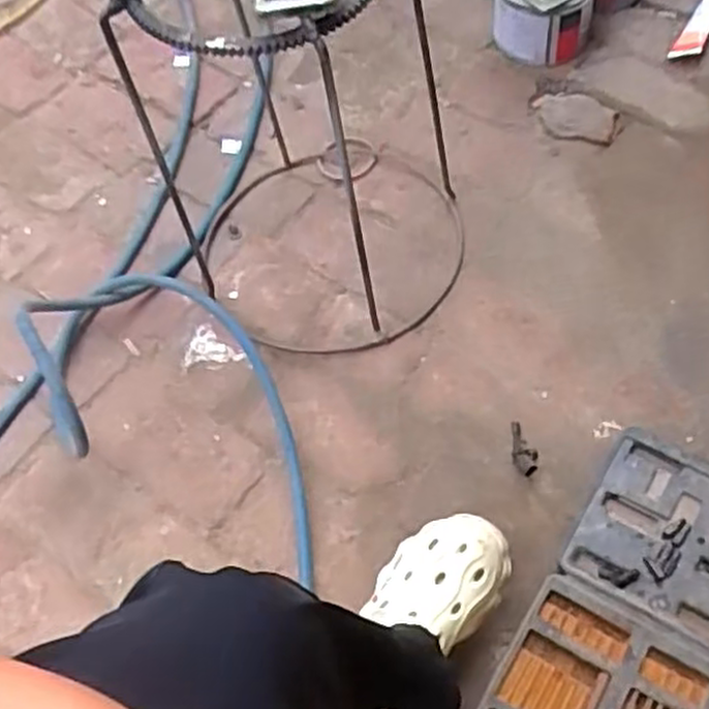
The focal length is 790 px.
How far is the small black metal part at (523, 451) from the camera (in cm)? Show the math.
Endpoints: (510, 426), (538, 468)
Real size ~ 6.1 cm
Size in the image = sqrt((538 - 510)**2 + (468 - 426)**2) = 50 px
Distance = focal length * real size / size in the image = 790 * 6.1 / 50 = 96.4 cm
